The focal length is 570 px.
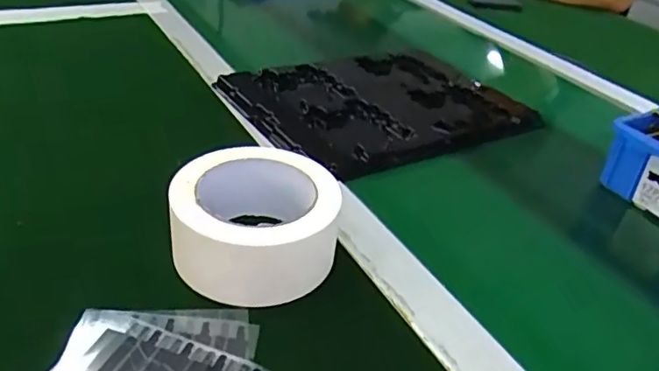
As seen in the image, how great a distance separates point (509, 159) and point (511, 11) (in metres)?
0.595

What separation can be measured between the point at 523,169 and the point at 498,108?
3.82 inches

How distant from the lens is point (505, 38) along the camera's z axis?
2.669ft

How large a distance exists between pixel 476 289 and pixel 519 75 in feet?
2.851

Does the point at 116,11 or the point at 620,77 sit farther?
the point at 620,77

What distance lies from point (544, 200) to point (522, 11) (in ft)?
2.057

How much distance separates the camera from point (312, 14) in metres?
1.586

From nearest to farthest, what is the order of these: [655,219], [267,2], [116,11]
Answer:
[655,219] < [116,11] < [267,2]

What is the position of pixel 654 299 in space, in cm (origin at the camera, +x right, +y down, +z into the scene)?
(28.5, 10.0, 50.4)

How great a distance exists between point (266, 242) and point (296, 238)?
0.019 m

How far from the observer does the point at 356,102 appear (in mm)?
627

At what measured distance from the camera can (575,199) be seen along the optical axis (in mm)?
562

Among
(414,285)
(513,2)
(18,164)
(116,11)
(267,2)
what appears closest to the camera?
(414,285)

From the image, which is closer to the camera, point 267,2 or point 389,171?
point 389,171

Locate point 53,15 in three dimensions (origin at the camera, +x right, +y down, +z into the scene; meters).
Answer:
(-0.373, -0.231, 0.777)

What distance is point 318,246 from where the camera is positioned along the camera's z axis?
0.379m

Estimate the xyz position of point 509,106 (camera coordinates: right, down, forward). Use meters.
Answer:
(0.209, -0.092, 0.667)

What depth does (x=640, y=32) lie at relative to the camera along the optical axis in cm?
103.9

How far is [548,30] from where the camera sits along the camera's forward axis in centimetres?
108.1

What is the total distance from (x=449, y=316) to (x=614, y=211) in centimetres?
26.5

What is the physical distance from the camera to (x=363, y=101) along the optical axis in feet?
2.053

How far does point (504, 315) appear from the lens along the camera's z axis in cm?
54.4

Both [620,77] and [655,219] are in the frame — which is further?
[620,77]
